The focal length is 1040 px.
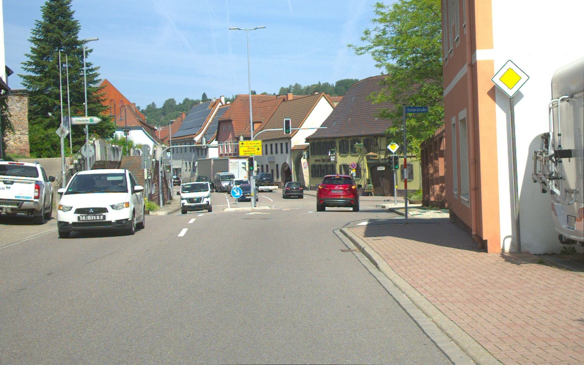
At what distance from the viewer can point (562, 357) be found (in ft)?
26.1

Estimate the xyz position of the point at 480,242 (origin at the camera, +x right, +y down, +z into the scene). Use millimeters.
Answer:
(3361, 1127, 18443)

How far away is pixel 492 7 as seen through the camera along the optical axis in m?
15.8

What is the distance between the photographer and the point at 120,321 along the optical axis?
1031 centimetres

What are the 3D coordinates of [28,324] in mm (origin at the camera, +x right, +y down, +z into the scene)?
(-2577, 1425, 10268)

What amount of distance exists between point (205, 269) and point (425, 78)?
98.2 ft

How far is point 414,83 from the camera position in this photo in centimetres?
4129

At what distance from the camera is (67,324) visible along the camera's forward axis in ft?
33.1

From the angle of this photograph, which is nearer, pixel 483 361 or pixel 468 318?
pixel 483 361

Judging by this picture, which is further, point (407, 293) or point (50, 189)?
point (50, 189)

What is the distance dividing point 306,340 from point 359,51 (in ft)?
109

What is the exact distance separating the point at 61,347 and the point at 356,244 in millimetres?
12586

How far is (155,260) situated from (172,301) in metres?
5.35

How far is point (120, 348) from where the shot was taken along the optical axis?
8.72m

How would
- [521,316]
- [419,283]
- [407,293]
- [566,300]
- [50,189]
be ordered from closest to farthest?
1. [521,316]
2. [566,300]
3. [407,293]
4. [419,283]
5. [50,189]

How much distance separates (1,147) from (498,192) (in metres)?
40.4

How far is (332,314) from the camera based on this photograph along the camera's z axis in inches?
425

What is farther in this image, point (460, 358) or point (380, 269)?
point (380, 269)

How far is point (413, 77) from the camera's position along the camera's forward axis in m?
40.2

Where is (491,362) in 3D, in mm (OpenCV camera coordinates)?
(1550, 1398, 8009)

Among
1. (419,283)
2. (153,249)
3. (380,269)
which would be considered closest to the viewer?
(419,283)

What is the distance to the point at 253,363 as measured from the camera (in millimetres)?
8130

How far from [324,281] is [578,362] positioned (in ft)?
21.5
